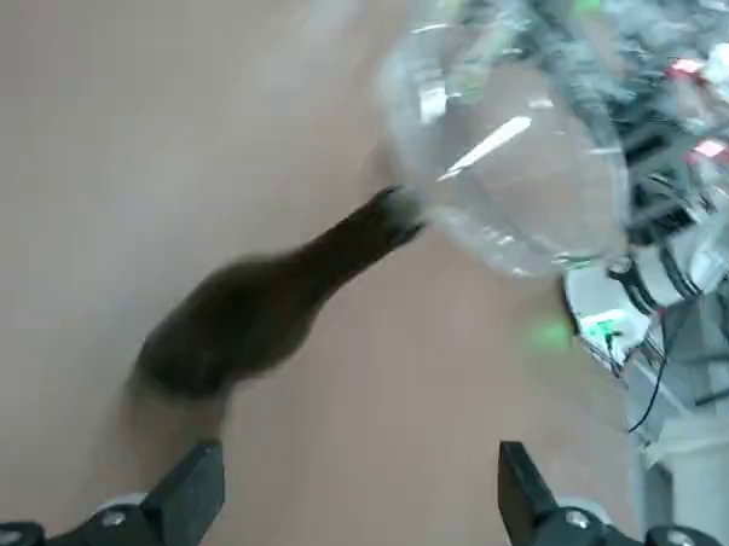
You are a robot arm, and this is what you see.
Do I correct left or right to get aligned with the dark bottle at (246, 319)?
left
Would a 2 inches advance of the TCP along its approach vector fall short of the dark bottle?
yes
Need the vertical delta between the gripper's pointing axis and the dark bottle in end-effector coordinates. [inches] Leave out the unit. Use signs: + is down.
-0.6
